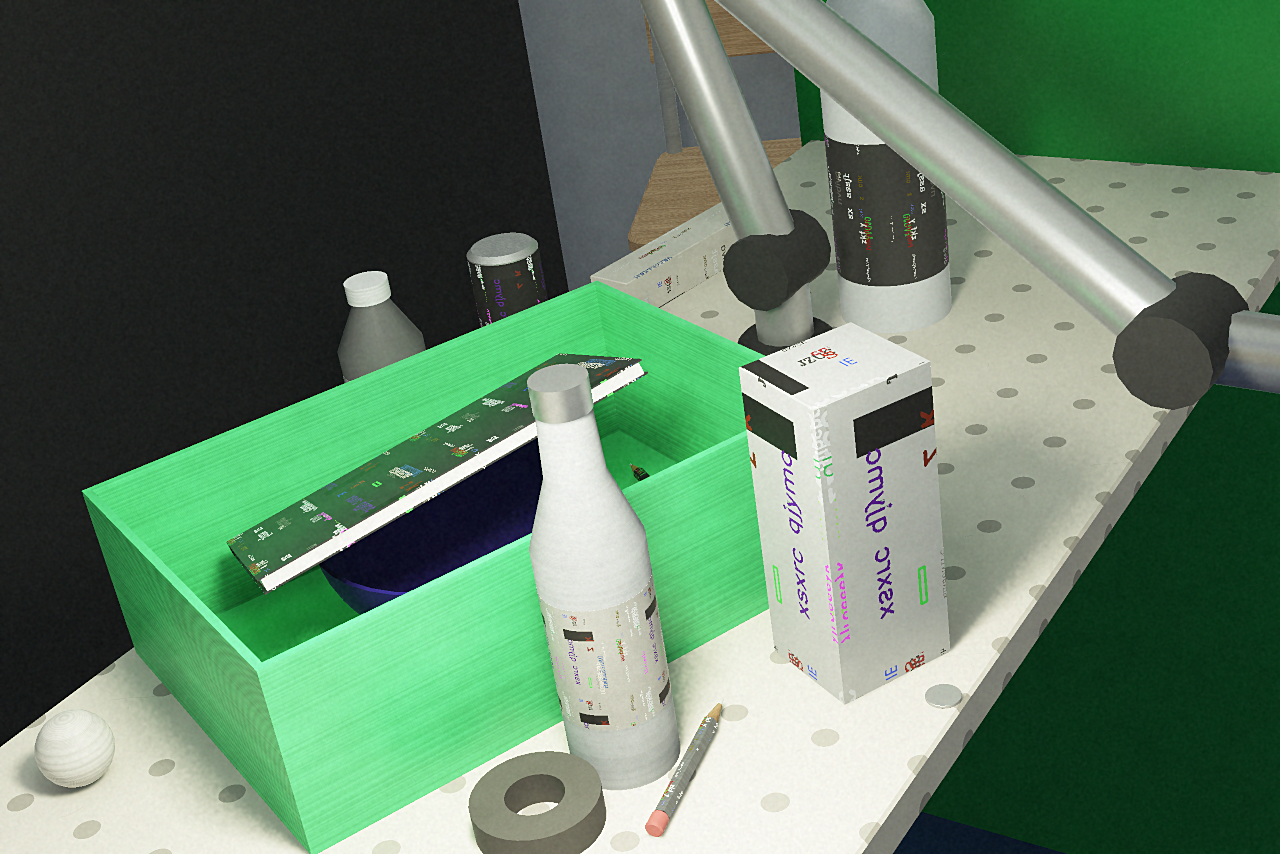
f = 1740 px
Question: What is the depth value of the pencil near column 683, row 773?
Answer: approx. 91.4 cm

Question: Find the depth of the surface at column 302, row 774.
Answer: approx. 89.1 cm

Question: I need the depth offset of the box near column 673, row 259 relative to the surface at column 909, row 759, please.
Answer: approx. 54.9 cm

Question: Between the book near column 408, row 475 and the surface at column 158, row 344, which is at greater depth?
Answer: the surface at column 158, row 344

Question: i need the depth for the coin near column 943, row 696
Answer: approx. 95.2 cm

